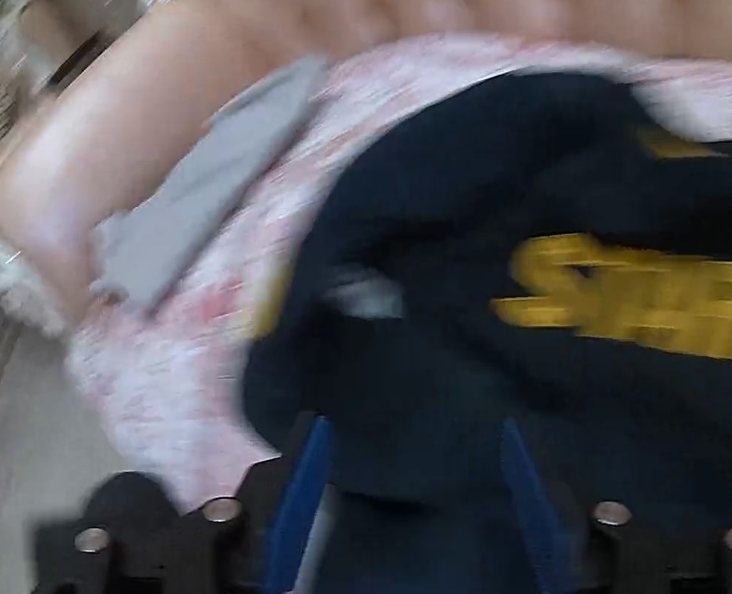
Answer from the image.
how far away is the spot at (x=491, y=1) from the camera in this shot
Somewhere near 45.8 cm.
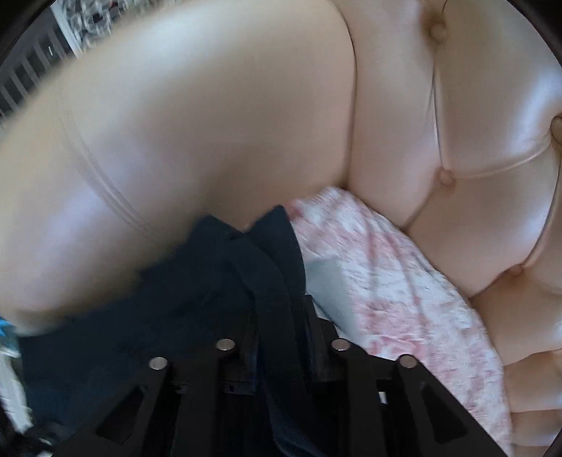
how far away is the spot at (x=208, y=364) from the camera in this shot
Somewhere near 6.1 cm.
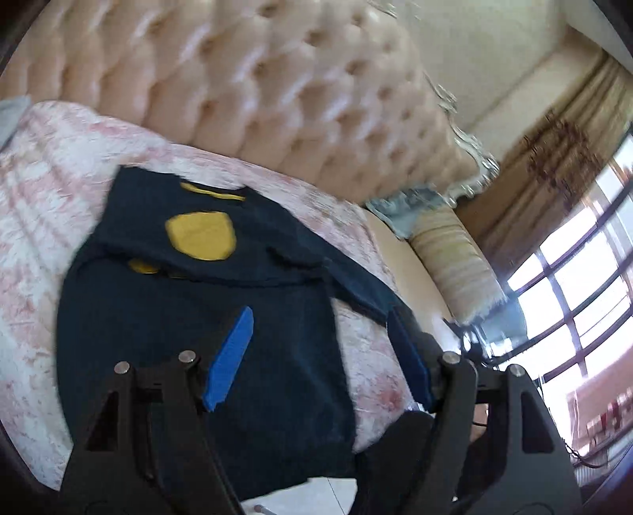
how far away is the spot at (x=425, y=362) from the camera in this shot
Somewhere near 7.2 cm.
